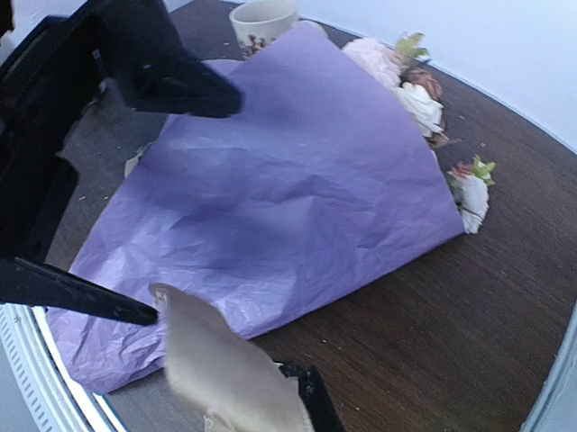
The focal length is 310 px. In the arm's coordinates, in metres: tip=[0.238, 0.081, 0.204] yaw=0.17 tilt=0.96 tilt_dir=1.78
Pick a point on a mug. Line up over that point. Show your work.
Mug: at (265, 29)
Spot straight below the gripper: (308, 378)
Gap right in the image ≈ -0.038 m
Gap up in the image ≈ 0.377 m
Image right, in the arm's axes = (cos(yaw), sin(yaw)) = (cos(0.17), sin(0.17)) = (0.986, 0.169)
Image up, in the arm's axes = (-sin(yaw), cos(yaw)) = (-0.169, 0.986)
Move = gap right × image right + gap up × image up = -0.038 × (0.986, 0.169) + 0.377 × (-0.169, 0.986) = (-0.101, 0.365) m
New position = tip + move = (0.238, 0.081) + (-0.101, 0.365) = (0.137, 0.446) m
Length of the move = √((-0.101)² + 0.365²) = 0.379 m
Lined up before moving (within 0.02 m)? 0.379 ≥ 0.02, so no
